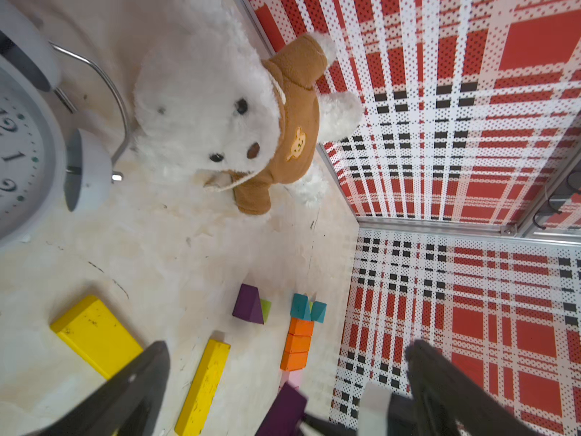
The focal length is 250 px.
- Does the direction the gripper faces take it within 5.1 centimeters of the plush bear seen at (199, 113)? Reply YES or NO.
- NO
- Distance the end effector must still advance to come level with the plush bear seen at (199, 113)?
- 129 millimeters more.
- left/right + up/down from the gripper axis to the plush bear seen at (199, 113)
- Shift 64 millimeters left and 70 millimeters up.
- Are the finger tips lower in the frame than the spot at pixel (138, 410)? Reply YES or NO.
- NO.
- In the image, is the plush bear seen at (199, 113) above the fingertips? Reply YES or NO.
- YES.
